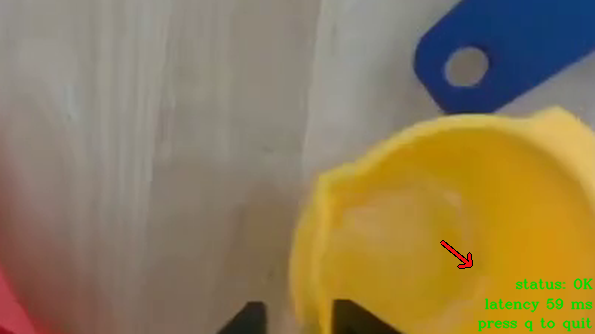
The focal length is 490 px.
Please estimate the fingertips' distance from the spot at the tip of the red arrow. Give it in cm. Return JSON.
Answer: {"result_cm": 6.6}
